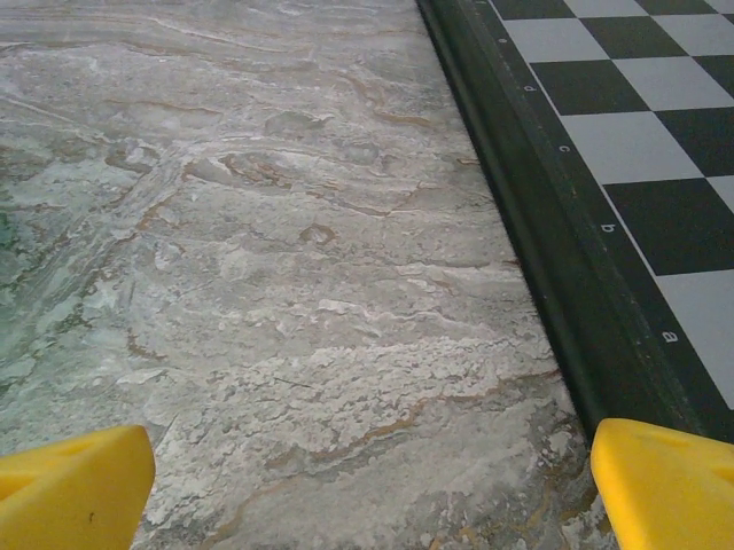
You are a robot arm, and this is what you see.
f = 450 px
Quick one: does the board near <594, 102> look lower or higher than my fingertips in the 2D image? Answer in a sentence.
In the 2D image, the board near <594, 102> appears higher than the fingertips.

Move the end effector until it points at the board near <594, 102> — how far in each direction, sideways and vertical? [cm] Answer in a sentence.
To point right at the board near <594, 102>, I need to shift 9.5 centimeters to the right and 5.8 centimeters up.

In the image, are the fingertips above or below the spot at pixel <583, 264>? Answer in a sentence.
The fingertips appear below the spot at pixel <583, 264> in the image.

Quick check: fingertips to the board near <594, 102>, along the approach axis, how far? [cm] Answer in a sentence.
Projected onto the approach axis, the distance from the fingertips to the board near <594, 102> comes to 13.1 centimeters.

